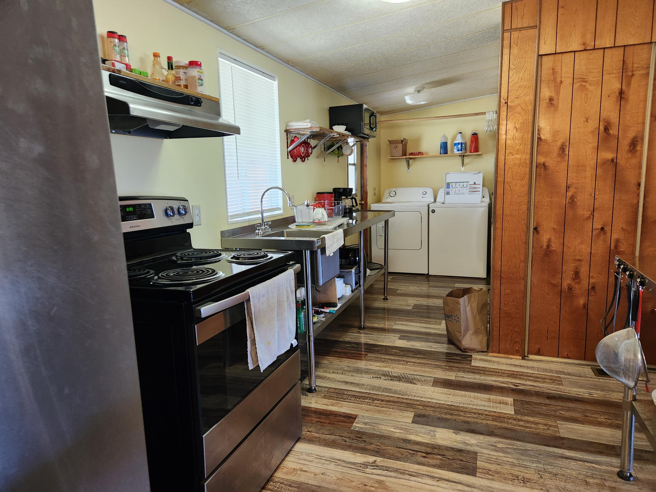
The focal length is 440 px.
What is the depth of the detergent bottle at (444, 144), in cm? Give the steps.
Endpoints: (444, 133), (444, 154)
Real size ~ 28.4 cm
Size in the image = 154 - 133 = 21 px
Depth = focal length * real size / size in the image = 440 * 28.4 / 21 = 595.0 cm
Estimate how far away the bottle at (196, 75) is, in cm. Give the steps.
Endpoints: (194, 60), (196, 92)
Real size ~ 14.1 cm
Size in the image = sqrt((196 - 194)**2 + (92 - 60)**2) = 32 px
Depth = focal length * real size / size in the image = 440 * 14.1 / 32 = 193.9 cm
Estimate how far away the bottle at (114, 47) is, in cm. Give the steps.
Endpoints: (111, 31), (114, 60)
Real size ~ 11.0 cm
Size in the image = sqrt((114 - 111)**2 + (60 - 31)**2) = 29 px
Depth = focal length * real size / size in the image = 440 * 11.0 / 29 = 166.9 cm
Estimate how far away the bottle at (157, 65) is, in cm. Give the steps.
Endpoints: (158, 52), (155, 79)
Real size ~ 11.4 cm
Size in the image = sqrt((158 - 155)**2 + (79 - 52)**2) = 27 px
Depth = focal length * real size / size in the image = 440 * 11.4 / 27 = 185.8 cm
